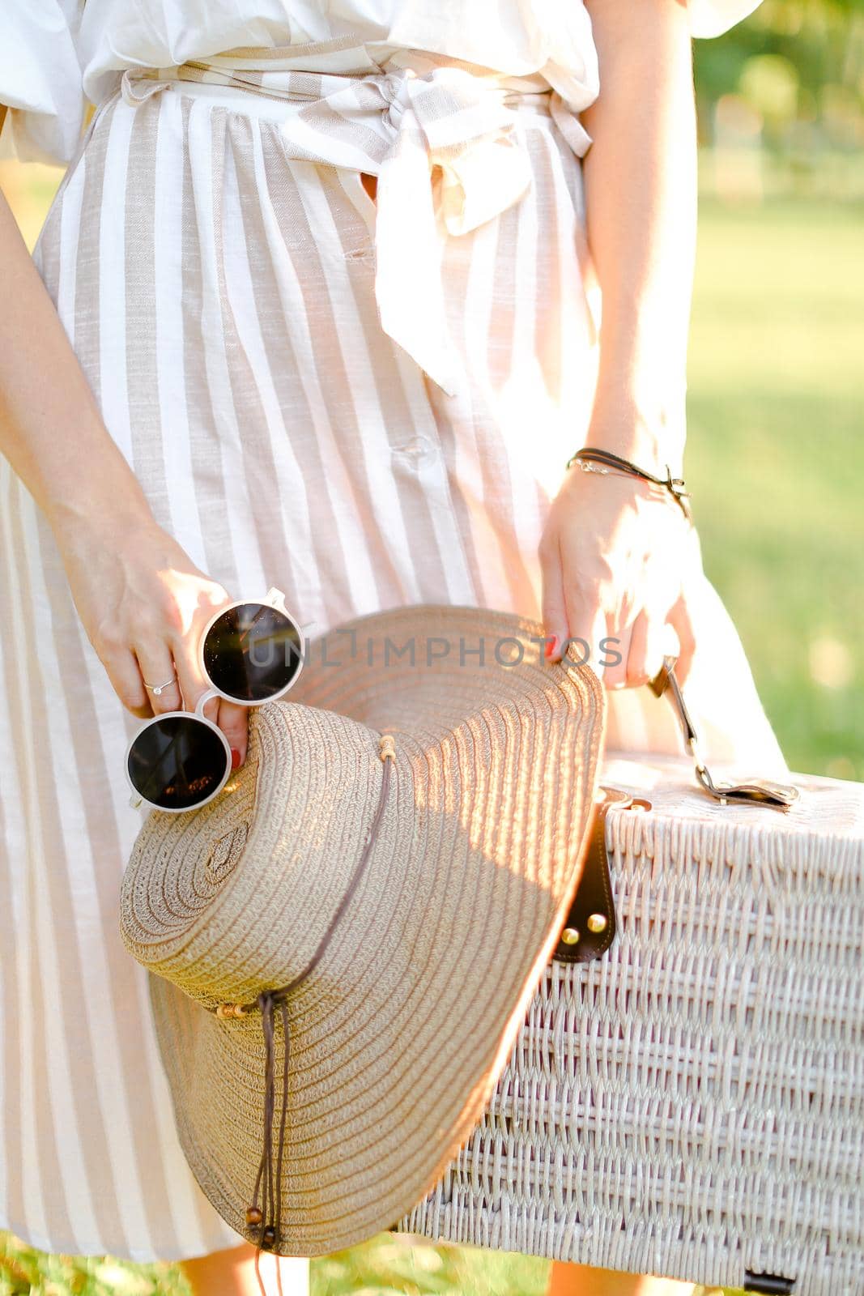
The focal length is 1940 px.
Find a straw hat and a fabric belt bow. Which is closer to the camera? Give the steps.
Straw hat: at (364, 915), depth ≈ 105.5 cm
Fabric belt bow: at (402, 168), depth ≈ 118.4 cm
Depths: 105.5 < 118.4
Closer to the camera: straw hat
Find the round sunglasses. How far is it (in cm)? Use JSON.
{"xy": [232, 675], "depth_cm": 110.0}
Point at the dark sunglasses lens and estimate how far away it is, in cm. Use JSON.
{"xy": [253, 652], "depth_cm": 109.9}
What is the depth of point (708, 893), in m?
1.090
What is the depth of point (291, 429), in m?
1.234
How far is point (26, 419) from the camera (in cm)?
115.0
